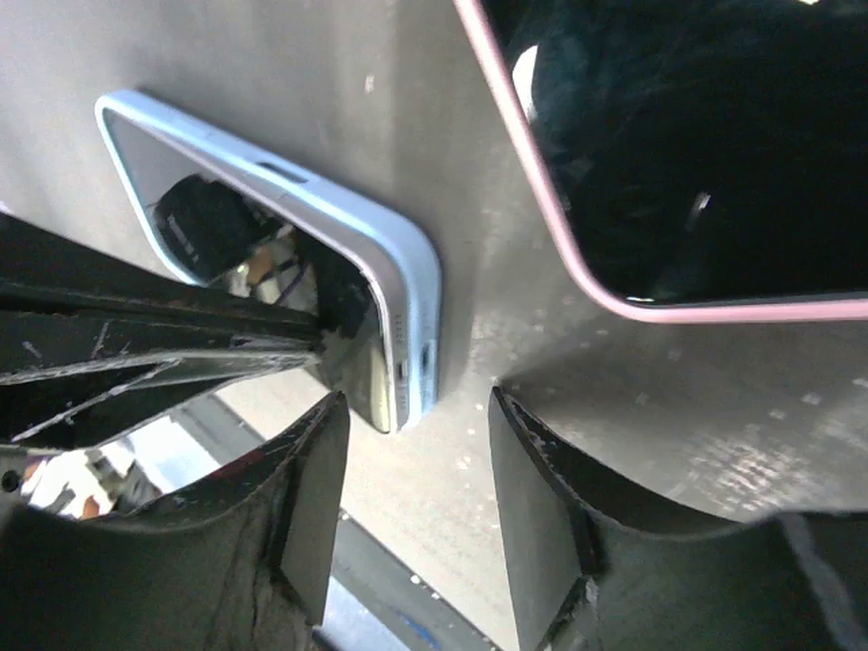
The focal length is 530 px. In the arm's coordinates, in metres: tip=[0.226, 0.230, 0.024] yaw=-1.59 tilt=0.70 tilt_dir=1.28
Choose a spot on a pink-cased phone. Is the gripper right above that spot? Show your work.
Pink-cased phone: at (806, 308)
Spot straight below the gripper: (451, 373)
Error right in the image ≈ 0.070 m
Error up in the image ≈ 0.067 m
Image right, in the arm's axes = (cos(yaw), sin(yaw)) = (cos(-1.59), sin(-1.59)) = (-0.019, -1.000)
Image up, in the arm's axes = (-sin(yaw), cos(yaw)) = (1.000, -0.019)
Move = error right × image right + error up × image up = 0.070 × (-0.019, -1.000) + 0.067 × (1.000, -0.019) = (0.066, -0.071) m
Target = tip + move = (0.226, 0.230) + (0.066, -0.071) = (0.292, 0.159) m
Length of the move = √(0.066² + (-0.071)²) = 0.097 m
Lined up (within 0.02 m)? 0.097 ≥ 0.02, so no
